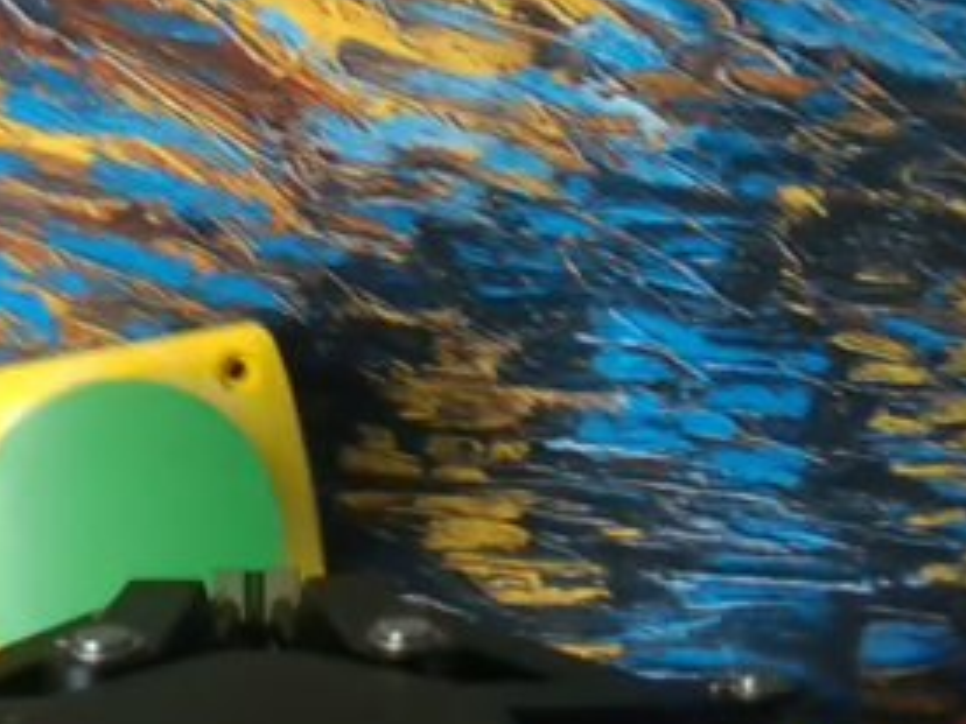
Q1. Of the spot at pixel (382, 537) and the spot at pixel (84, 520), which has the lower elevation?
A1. spot at pixel (382, 537)

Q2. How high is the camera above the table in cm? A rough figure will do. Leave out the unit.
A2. 39

